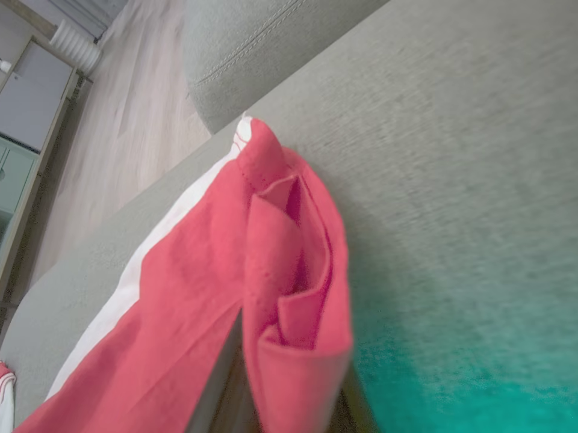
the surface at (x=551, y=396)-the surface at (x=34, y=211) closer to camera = The surface at (x=551, y=396).
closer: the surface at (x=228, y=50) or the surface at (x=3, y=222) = The surface at (x=228, y=50).
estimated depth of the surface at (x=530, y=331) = 7 cm.
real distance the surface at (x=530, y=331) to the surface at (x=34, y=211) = 271 cm.
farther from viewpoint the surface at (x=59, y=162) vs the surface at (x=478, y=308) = The surface at (x=59, y=162).
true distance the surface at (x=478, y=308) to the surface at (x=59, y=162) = 281 cm.
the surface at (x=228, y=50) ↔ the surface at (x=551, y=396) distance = 38 cm.
